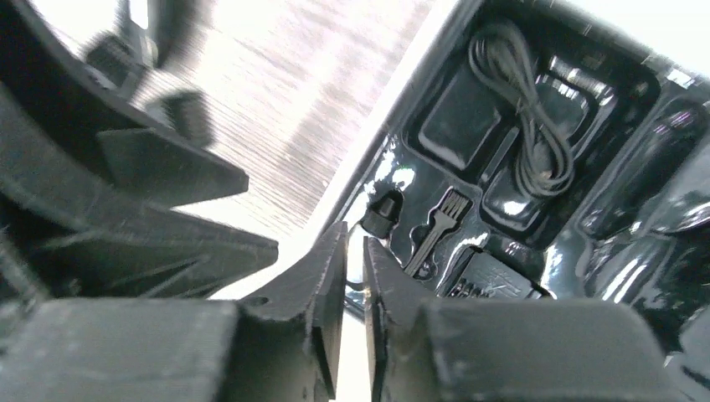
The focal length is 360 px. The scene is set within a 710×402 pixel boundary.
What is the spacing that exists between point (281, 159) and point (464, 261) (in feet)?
0.49

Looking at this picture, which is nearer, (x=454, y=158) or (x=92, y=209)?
(x=92, y=209)

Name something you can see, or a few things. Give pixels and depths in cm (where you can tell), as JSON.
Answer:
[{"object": "small brush", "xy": [439, 226], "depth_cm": 20.1}, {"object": "coiled cable", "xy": [523, 109]}]

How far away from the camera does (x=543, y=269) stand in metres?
0.19

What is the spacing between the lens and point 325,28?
0.26 m

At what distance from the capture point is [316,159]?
10.49 inches

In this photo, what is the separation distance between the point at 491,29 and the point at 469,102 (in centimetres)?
4.4

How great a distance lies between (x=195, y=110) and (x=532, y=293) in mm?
267

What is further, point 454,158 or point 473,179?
point 454,158

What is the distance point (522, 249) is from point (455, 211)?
1.66 inches

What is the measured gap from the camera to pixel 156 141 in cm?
16.2

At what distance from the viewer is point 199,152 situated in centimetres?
17.9

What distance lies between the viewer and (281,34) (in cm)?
26.5

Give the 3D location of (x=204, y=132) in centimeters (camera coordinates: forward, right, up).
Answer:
(28.2, -11.9, 5.5)

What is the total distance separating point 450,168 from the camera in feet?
0.78

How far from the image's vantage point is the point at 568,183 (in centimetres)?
20.4

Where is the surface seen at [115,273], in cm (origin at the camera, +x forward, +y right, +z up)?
(12.7, -8.5, -2.5)

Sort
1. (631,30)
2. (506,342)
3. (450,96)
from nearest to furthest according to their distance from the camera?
(506,342) → (631,30) → (450,96)
